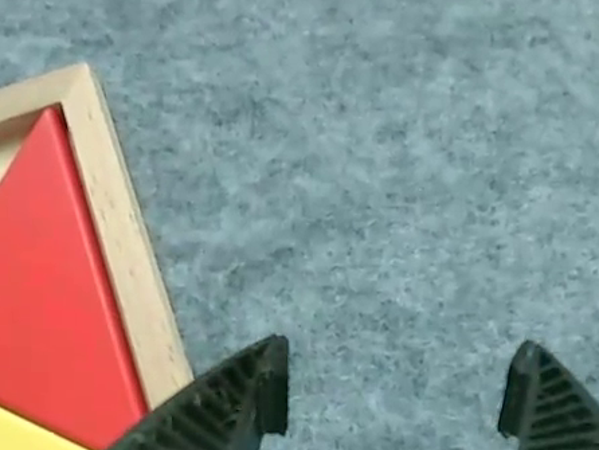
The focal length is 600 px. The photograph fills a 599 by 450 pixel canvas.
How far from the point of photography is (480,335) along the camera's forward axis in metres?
0.15

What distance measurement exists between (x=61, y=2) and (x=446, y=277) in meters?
0.14

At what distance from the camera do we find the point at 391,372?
0.15 metres

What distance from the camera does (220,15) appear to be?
0.18 metres

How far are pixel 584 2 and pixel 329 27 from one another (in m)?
0.07

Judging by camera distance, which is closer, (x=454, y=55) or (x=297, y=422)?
(x=297, y=422)

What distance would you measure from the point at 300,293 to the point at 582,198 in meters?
0.08

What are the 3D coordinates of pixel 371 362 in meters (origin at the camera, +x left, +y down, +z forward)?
(-0.018, 0.034, 0.148)

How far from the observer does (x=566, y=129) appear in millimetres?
164

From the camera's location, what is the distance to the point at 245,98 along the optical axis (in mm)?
171

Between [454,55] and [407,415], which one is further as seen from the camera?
[454,55]

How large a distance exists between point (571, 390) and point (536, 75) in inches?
3.91

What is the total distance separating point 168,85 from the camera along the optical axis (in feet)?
0.57

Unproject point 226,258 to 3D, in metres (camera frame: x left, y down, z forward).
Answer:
(0.019, 0.009, 0.157)

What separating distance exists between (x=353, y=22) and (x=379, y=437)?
0.376ft

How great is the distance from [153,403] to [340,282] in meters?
0.05

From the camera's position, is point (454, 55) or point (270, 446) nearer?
point (270, 446)

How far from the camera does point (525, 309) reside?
150 mm

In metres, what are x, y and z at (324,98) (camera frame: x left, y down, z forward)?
(-0.007, -0.035, 0.170)

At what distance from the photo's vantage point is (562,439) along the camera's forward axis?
3.58 inches

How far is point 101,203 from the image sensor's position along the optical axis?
6.06 inches
